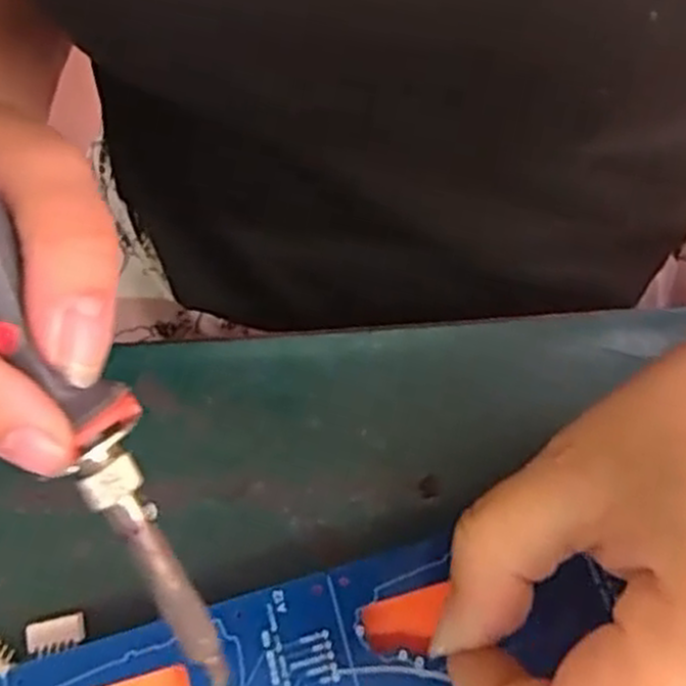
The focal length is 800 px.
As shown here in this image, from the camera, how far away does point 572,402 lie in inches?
10.64

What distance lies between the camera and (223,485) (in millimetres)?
264

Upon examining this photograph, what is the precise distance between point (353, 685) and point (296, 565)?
0.042 meters

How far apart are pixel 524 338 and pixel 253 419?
0.312 feet

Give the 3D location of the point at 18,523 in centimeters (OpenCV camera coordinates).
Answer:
(-10.2, 5.5, 25.8)

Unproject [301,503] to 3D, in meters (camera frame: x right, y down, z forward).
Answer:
(-0.014, 0.048, 0.263)

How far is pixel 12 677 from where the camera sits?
223 mm

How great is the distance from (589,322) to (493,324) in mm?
31

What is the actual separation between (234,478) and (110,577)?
4.6 centimetres

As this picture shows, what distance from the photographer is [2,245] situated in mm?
171

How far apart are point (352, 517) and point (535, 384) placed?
0.073 m

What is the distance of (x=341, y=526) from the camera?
26.1cm

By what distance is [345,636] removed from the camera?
227 millimetres

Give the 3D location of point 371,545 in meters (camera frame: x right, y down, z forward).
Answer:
(0.008, 0.059, 0.259)

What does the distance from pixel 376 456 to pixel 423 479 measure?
16mm

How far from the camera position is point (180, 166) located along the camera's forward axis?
24.9cm

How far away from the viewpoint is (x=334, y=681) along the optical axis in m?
0.224

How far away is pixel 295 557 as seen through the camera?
0.845 feet
